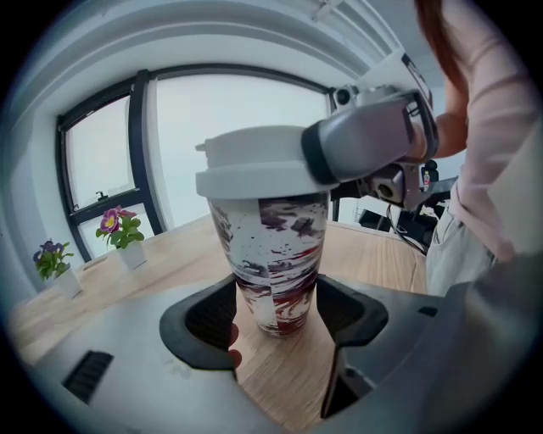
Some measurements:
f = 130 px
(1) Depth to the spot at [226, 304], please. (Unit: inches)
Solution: 3.4 inches
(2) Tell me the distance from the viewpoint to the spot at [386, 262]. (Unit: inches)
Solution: 7.9 inches
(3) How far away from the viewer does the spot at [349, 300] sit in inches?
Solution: 2.5 inches
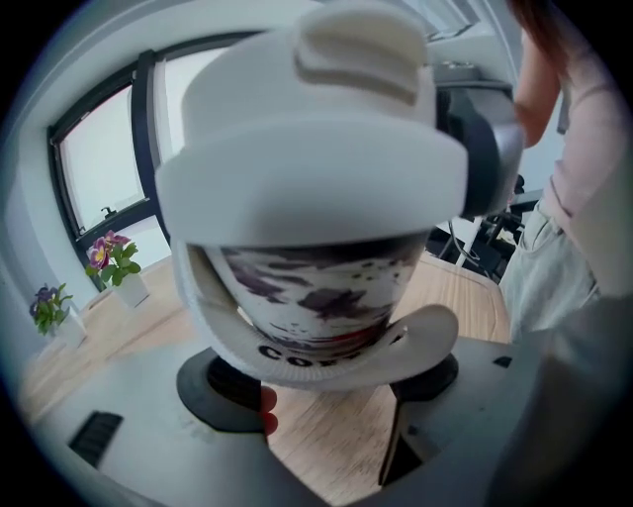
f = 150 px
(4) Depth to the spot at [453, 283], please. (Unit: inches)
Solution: 8.1 inches
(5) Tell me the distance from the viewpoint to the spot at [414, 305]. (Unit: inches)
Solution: 7.4 inches
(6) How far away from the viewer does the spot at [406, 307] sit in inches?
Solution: 7.4 inches
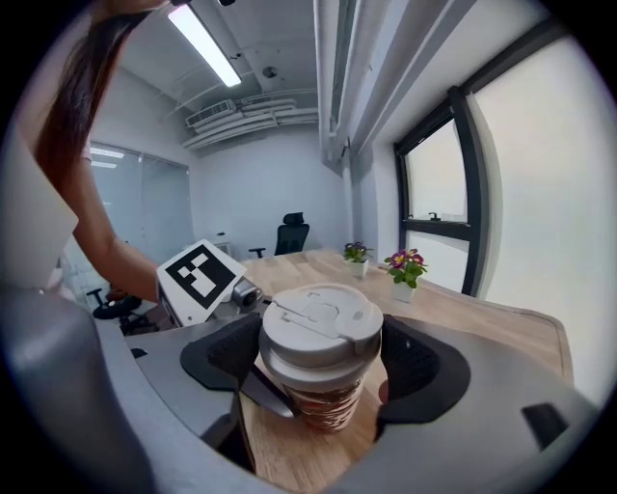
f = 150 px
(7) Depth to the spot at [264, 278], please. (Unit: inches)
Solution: 26.6 inches
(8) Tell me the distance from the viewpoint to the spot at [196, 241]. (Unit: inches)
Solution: 105.6 inches
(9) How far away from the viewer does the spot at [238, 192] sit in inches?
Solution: 99.6 inches
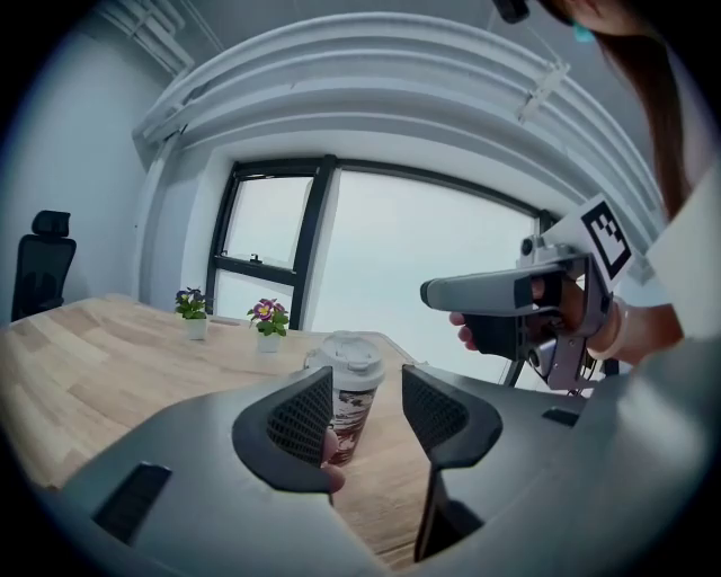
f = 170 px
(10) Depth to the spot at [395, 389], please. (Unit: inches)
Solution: 15.8 inches
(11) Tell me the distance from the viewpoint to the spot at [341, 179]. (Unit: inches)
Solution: 43.3 inches
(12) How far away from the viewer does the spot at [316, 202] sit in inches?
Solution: 40.9 inches
